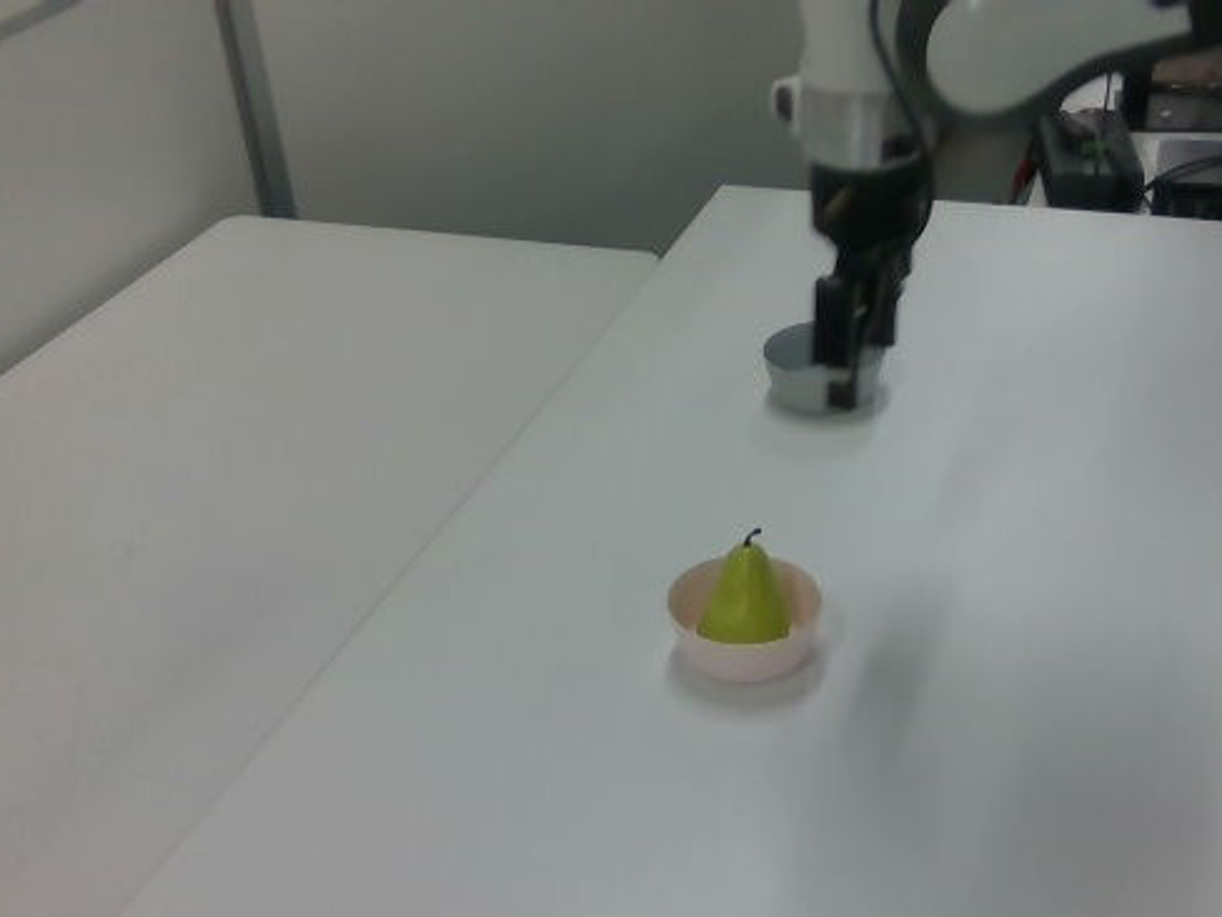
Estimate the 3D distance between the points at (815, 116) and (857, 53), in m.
0.051
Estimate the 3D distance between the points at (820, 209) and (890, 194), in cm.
5.0
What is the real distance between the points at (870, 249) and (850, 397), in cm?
10.2
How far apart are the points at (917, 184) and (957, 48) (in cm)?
17.7
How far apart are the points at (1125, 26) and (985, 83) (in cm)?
7.5
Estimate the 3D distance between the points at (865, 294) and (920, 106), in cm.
13.0
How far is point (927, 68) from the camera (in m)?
0.837
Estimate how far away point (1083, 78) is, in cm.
82.4
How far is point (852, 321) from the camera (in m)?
1.005
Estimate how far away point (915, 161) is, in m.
0.999
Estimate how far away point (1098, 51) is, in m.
0.811
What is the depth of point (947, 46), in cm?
82.1
